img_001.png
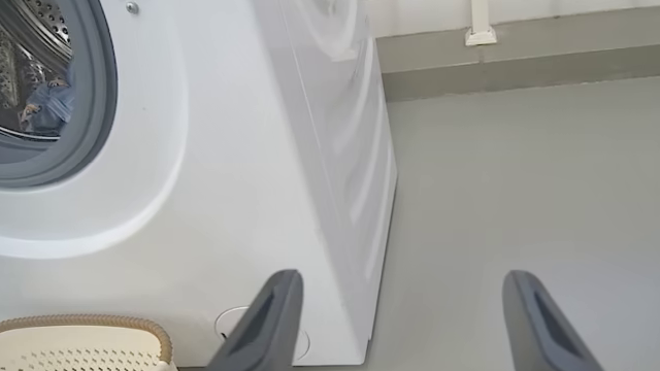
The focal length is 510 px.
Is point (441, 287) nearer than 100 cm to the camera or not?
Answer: yes
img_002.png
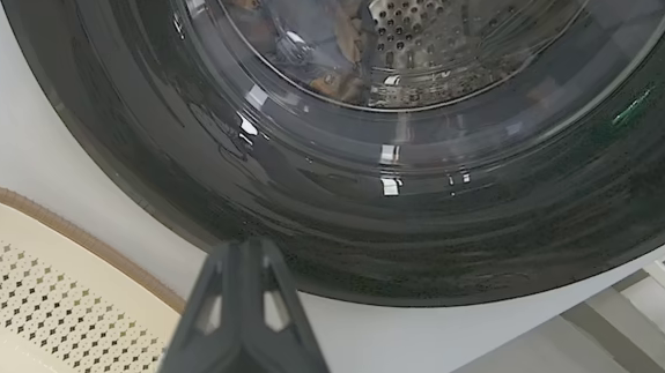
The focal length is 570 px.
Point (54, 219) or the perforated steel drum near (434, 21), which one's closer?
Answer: the perforated steel drum near (434, 21)
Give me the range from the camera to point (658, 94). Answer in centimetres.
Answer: 33.8 cm
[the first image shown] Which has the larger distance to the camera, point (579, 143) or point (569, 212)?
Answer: point (579, 143)
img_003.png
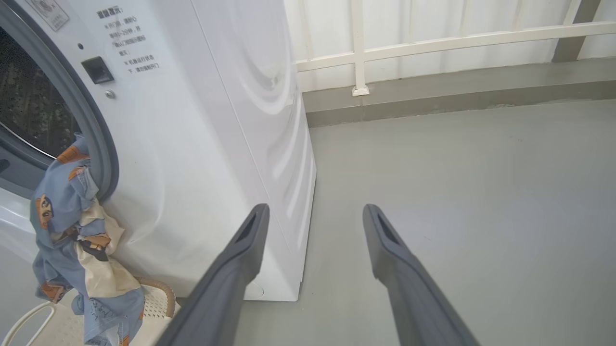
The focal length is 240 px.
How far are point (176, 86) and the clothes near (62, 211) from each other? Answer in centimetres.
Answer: 24.6 cm
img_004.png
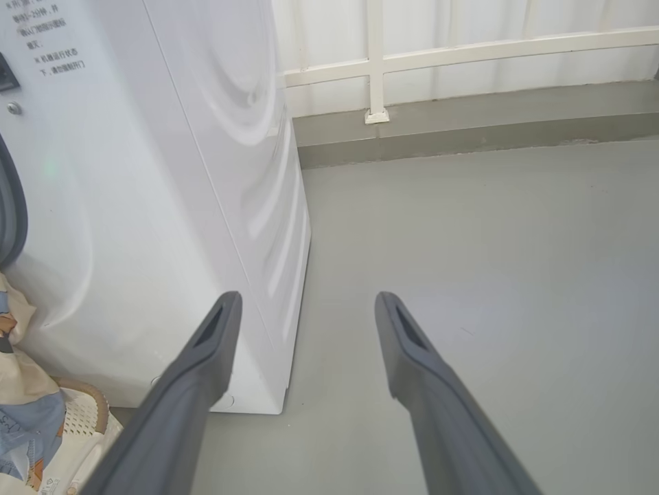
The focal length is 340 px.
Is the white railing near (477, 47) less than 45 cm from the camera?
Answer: no
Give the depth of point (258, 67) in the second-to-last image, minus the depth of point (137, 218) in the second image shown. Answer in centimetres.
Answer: -11.7 cm
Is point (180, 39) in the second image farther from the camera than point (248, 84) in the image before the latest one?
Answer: yes
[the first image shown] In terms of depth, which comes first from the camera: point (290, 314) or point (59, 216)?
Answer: point (290, 314)
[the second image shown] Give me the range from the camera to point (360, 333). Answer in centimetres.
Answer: 50.6 cm
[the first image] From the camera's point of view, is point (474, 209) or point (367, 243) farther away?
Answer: point (474, 209)
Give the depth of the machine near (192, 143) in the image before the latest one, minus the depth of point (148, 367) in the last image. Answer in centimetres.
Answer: -15.5 cm
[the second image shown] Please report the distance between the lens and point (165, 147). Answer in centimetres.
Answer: 36.1 cm
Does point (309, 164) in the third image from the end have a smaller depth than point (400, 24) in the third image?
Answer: yes
